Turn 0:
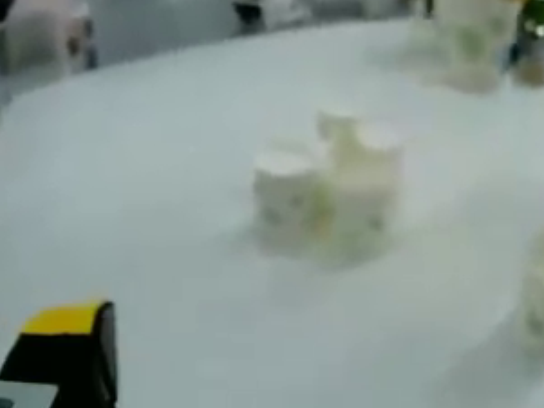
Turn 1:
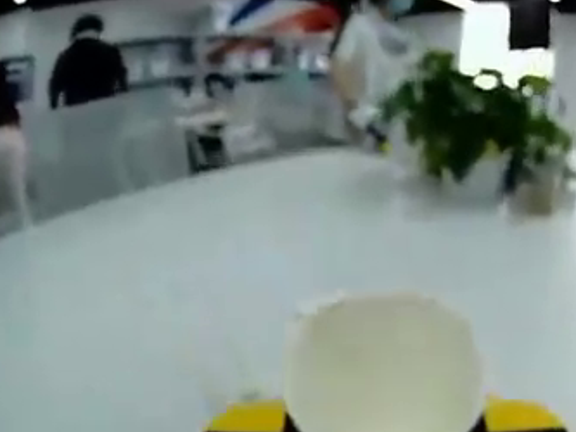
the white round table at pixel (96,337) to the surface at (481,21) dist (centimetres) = 627
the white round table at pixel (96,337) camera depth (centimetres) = 36
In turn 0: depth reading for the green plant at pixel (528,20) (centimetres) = 63
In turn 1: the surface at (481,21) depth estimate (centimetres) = 468
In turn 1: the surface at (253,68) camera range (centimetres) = 507
